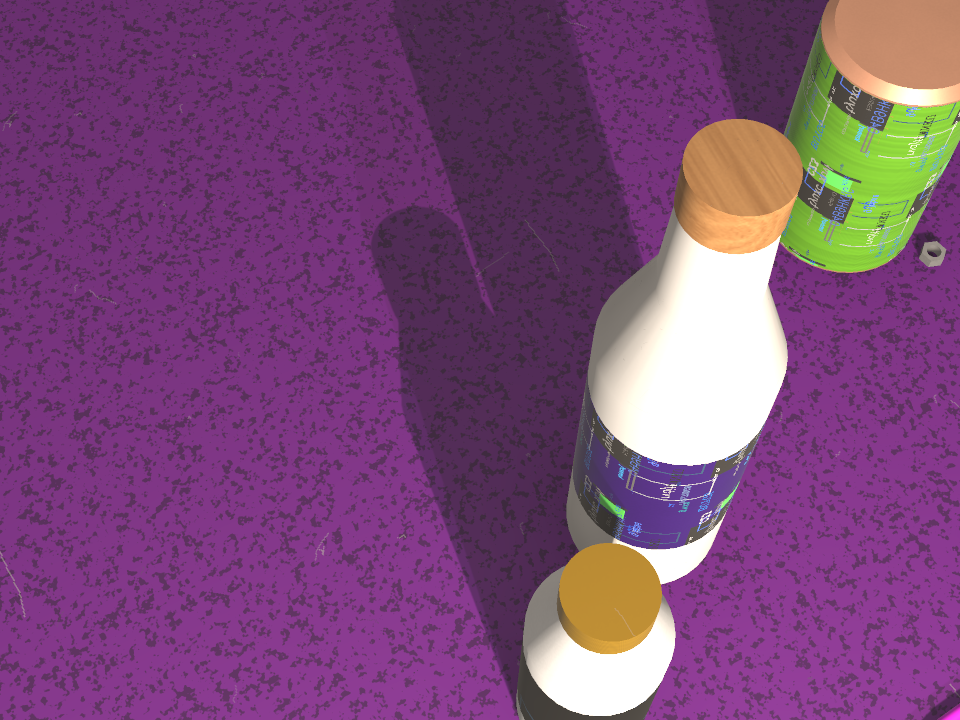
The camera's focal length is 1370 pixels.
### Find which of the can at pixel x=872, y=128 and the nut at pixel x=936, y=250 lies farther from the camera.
The nut

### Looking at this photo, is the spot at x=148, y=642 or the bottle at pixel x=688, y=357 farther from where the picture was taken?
The spot at x=148, y=642

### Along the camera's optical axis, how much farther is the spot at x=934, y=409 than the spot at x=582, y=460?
8.8 cm

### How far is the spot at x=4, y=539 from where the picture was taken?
54.0 cm

